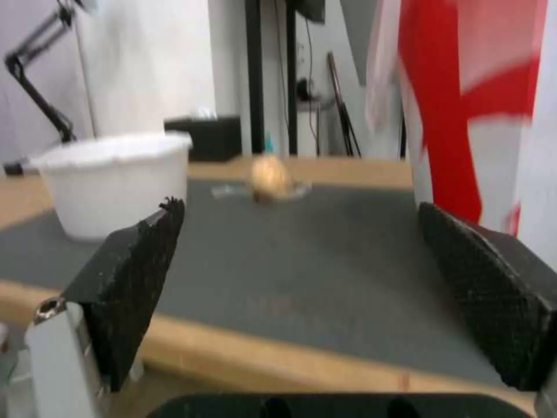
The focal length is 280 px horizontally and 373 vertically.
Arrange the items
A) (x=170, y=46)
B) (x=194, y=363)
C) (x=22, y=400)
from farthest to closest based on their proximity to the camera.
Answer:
(x=170, y=46) → (x=194, y=363) → (x=22, y=400)

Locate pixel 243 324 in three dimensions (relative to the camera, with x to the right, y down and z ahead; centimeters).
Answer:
(-3.4, 8.2, 26.3)

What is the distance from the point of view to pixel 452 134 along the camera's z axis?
23.2 cm

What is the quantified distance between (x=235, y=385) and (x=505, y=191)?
9.32 inches

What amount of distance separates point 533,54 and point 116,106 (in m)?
1.17

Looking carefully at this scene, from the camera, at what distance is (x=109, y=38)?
987 mm

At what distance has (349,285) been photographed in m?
0.31

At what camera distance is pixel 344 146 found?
9.701 feet

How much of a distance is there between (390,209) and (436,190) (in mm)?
217

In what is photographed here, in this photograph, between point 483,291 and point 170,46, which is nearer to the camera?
point 483,291

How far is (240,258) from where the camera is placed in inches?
14.27

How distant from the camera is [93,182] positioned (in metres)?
0.38

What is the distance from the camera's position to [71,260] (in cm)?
37.7

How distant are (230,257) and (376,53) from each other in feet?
0.79

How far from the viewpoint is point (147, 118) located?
1.01 meters

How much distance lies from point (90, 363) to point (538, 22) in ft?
0.85

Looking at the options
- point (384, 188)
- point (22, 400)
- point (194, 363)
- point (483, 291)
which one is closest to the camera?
point (22, 400)

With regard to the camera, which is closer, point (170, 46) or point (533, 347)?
point (533, 347)

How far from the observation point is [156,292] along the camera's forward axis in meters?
0.10

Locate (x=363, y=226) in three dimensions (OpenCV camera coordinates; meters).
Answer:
(0.126, 0.021, 0.425)

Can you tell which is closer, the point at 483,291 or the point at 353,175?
the point at 483,291

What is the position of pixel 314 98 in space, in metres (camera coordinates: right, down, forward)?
(0.260, -0.607, 2.118)

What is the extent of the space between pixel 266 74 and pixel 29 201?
103.0 centimetres
